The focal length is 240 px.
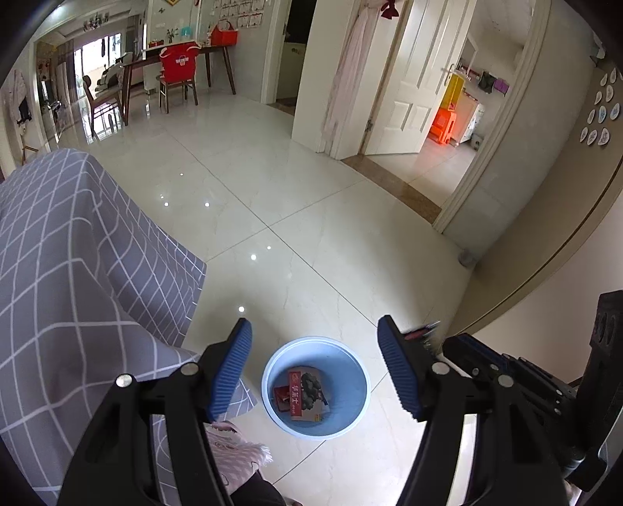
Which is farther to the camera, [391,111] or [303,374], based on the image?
[391,111]

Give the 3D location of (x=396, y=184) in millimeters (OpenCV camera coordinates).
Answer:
(570, -525, 1534)

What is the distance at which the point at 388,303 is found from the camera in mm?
938

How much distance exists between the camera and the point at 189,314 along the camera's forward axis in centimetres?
41.1

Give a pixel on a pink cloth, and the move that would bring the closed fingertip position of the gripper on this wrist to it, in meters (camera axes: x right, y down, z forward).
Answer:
[233,447], offset (-0.159, 0.334, 0.213)

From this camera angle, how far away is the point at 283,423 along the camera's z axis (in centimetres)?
41.4

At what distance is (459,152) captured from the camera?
2532 mm

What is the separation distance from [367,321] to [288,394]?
1.337 feet

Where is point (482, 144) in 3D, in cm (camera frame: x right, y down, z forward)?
(82.6, -56.6, 85.6)

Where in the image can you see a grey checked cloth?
(78, 272)

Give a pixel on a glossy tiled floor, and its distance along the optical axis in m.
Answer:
[311,217], 1.160 m

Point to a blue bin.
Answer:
(269, 393)

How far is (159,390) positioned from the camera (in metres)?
0.066

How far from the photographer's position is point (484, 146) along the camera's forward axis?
2.767ft

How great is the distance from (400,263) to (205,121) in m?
2.014

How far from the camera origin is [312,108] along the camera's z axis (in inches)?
54.55

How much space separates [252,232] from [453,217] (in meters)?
1.086

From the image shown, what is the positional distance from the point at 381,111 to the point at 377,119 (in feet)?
0.218

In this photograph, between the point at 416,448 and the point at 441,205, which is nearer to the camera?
the point at 416,448

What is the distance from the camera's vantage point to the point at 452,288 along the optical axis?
1.054m
